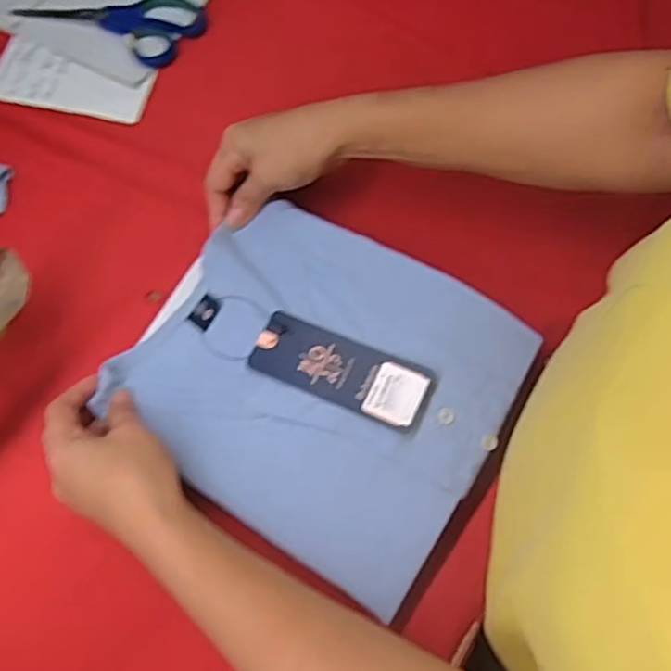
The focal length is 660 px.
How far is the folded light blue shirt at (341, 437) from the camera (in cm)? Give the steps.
Opposite edges: (195, 283), (481, 486)
Real size ≈ 23.4 cm
Apparent size = sqrt((481 - 195)^2 + (486 - 283)^2) = 351 px
Depth = focal length * real size / apparent size = 660 * 23.4 / 351 = 44.0 cm
